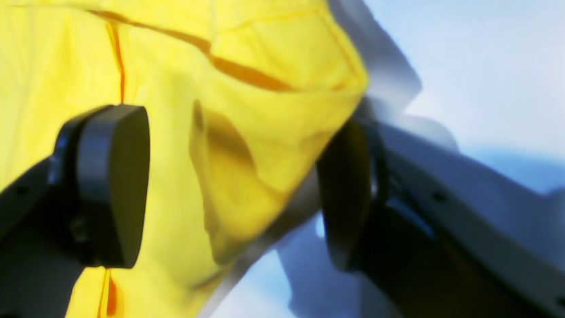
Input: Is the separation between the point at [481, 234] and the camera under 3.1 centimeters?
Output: No
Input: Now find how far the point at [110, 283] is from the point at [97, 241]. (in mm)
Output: 126 millimeters
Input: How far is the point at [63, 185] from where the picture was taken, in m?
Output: 0.075 meters
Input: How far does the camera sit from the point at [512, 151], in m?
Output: 0.097 meters
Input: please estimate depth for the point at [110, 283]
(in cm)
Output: 18.8 centimeters
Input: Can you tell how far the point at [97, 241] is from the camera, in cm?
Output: 8.2 centimeters
